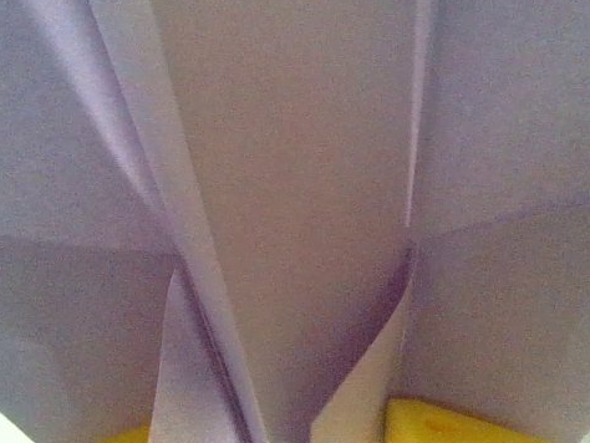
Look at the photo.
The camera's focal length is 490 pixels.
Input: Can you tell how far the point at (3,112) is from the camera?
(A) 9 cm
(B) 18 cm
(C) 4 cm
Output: A
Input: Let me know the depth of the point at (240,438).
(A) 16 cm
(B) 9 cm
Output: B
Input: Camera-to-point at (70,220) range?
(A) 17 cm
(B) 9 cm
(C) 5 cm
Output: B
